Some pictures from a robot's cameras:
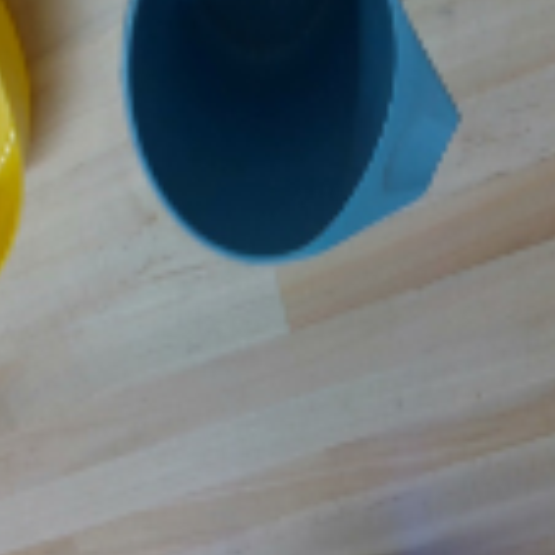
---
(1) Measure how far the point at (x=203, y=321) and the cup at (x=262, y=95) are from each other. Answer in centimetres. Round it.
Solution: 11 cm.
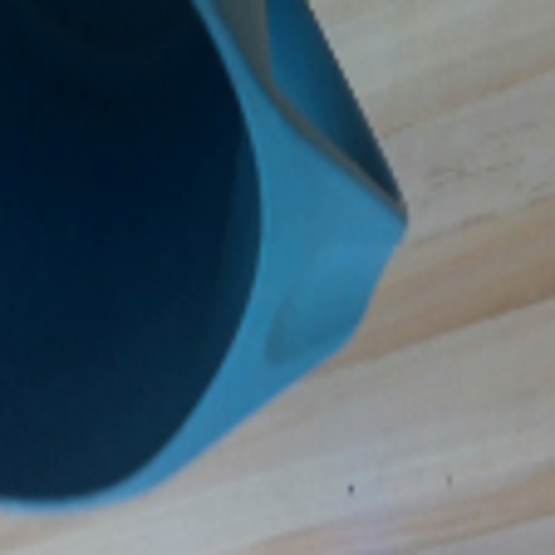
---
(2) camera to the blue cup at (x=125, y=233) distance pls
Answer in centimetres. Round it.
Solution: 14 cm.
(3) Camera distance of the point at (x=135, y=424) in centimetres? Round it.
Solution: 11 cm.
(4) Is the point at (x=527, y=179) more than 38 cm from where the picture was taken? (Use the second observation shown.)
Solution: No.
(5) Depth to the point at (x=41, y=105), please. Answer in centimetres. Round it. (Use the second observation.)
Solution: 16 cm.
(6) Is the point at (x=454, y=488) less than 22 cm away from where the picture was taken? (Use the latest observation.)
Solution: No.
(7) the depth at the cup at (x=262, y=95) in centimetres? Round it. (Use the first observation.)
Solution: 26 cm.
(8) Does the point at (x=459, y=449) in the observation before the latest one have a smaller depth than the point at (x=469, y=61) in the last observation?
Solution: No.
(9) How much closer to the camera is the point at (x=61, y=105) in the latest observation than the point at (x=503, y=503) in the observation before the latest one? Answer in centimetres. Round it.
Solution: 24 cm.
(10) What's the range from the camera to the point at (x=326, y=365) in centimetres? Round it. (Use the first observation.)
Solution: 35 cm.
